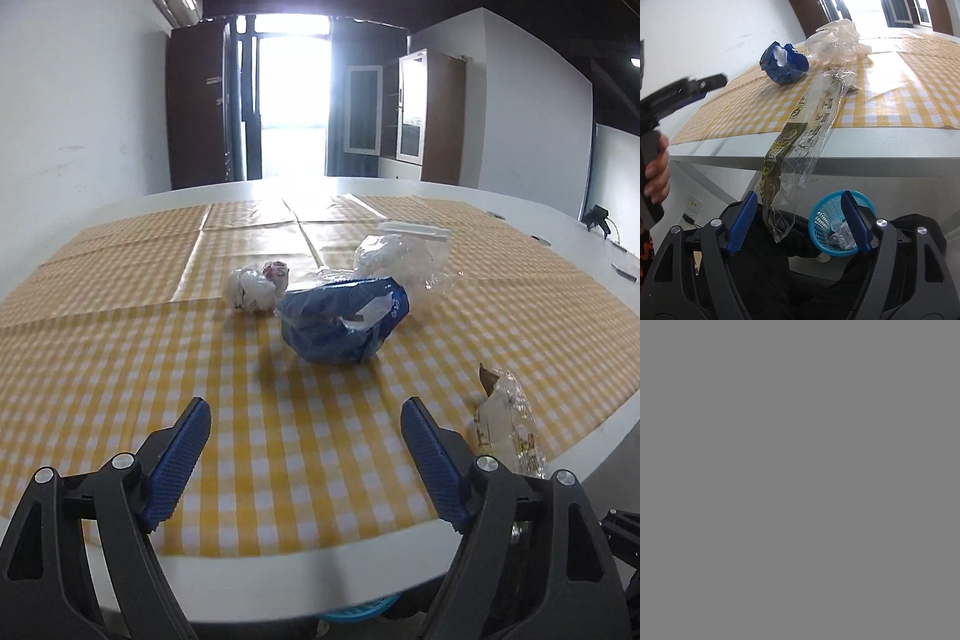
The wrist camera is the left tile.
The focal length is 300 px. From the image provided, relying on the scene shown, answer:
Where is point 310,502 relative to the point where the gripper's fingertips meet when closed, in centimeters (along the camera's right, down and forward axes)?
(0.2, 6.6, 1.8)

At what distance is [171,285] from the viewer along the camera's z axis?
1.157 ft

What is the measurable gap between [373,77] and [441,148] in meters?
1.246

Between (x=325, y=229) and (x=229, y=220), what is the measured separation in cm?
20.7

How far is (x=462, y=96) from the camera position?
185.6 cm

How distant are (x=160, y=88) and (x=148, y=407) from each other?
93.50 inches

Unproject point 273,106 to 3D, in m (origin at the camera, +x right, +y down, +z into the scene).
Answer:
(-0.508, -2.471, 2.829)

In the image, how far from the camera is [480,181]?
205.4 cm

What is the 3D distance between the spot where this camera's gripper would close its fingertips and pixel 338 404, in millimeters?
86

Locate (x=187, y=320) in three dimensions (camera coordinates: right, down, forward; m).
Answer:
(-0.136, 0.000, 0.289)

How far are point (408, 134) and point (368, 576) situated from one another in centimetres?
295.9

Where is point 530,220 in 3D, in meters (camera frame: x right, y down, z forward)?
(0.735, -0.343, 0.821)

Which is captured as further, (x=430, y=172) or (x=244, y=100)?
(x=244, y=100)

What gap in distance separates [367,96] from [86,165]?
114.61 inches

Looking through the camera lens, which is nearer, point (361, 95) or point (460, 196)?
point (460, 196)

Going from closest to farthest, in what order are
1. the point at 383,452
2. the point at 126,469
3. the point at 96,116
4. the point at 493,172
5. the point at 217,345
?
the point at 126,469 → the point at 383,452 → the point at 217,345 → the point at 96,116 → the point at 493,172

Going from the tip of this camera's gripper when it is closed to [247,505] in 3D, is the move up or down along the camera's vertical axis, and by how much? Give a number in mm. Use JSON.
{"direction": "down", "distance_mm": 67}

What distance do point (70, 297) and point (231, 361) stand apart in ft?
1.001

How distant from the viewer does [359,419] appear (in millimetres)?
200

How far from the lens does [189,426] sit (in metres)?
0.093

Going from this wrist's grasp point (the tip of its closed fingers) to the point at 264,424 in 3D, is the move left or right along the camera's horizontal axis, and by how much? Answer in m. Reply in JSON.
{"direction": "left", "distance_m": 0.031}

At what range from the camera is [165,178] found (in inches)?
73.89

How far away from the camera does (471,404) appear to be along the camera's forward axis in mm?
209

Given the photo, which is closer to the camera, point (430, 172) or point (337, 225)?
point (337, 225)

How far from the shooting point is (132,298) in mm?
325

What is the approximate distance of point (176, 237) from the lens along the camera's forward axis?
19.97 inches

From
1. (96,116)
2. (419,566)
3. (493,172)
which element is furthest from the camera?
(493,172)
